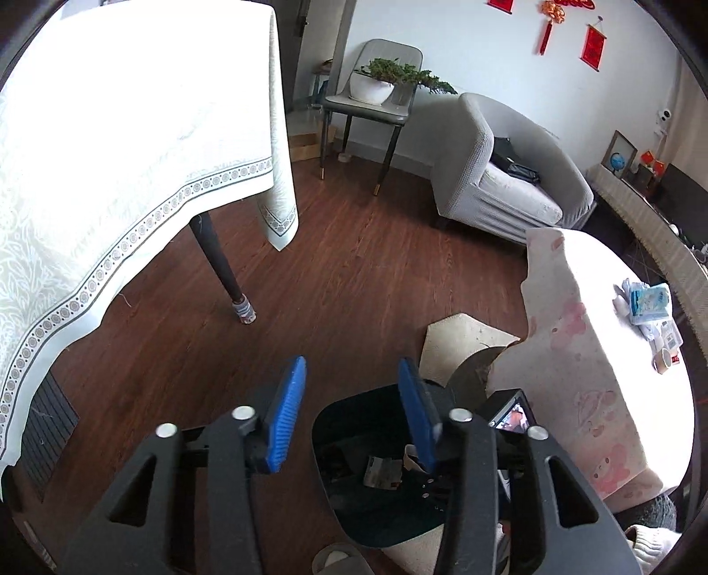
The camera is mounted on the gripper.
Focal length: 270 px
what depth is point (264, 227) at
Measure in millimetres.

Estimated at 482 millimetres.

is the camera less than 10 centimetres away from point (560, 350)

no

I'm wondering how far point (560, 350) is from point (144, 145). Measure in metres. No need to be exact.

~0.46 metres

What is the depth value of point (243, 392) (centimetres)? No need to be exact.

Close to 59 centimetres.

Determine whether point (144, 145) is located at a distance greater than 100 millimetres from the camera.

yes

